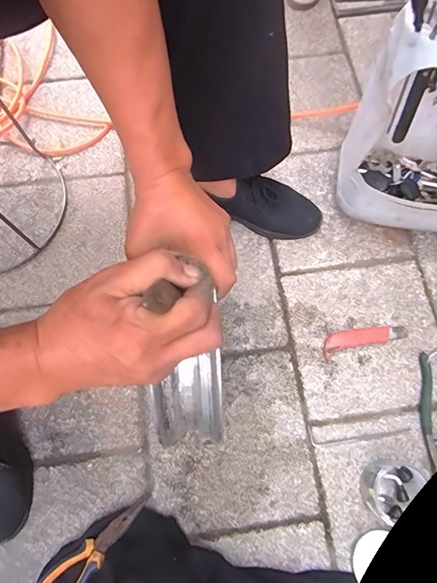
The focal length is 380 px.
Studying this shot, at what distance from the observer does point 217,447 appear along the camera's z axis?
585 millimetres

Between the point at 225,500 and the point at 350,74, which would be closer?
the point at 225,500

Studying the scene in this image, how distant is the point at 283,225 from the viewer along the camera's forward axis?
0.67 m

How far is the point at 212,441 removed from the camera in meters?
0.59

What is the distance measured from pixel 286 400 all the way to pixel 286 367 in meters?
0.05

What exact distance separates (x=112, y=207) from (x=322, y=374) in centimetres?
48.1

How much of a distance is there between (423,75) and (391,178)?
216 millimetres

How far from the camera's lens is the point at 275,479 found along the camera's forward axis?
569 millimetres

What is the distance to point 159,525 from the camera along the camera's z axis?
53.2 centimetres

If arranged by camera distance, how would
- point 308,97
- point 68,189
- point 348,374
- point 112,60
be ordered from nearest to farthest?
point 112,60 < point 348,374 < point 68,189 < point 308,97

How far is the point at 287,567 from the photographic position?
53.0 cm

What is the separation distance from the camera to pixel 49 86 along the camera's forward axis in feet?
2.67

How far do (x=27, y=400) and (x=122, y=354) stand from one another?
9.2 centimetres

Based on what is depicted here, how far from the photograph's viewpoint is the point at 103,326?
257 mm

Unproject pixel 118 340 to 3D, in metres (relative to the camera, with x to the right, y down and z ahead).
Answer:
(-0.065, 0.032, 0.251)

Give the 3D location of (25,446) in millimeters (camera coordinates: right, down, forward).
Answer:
(-294, 236, 580)

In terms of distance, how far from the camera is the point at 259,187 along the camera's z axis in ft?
2.04

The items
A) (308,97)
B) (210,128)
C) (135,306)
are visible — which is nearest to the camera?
(135,306)

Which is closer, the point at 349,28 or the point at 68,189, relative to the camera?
the point at 68,189

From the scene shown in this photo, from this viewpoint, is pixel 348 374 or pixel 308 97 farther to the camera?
pixel 308 97

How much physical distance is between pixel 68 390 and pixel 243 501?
1.265 feet

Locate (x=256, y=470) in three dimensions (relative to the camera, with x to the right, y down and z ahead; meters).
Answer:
(0.057, 0.270, 0.574)

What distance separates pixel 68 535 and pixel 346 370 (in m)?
0.48
